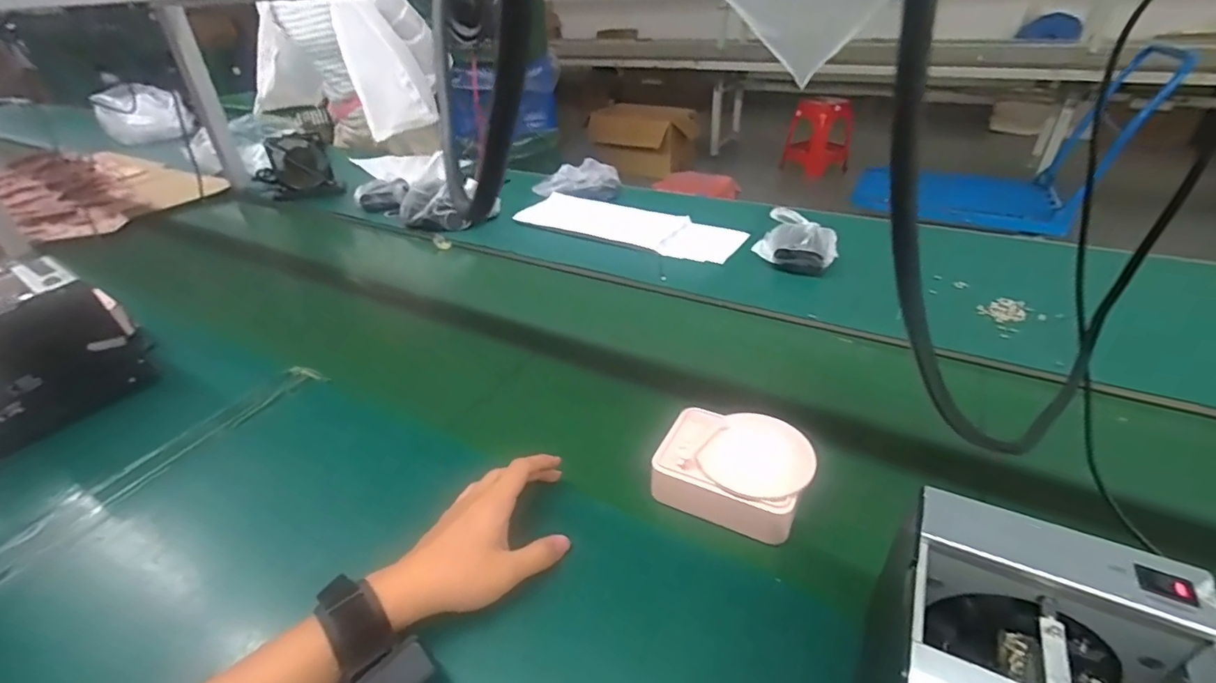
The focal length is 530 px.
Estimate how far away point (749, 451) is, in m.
0.48
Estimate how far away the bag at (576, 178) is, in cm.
117.8
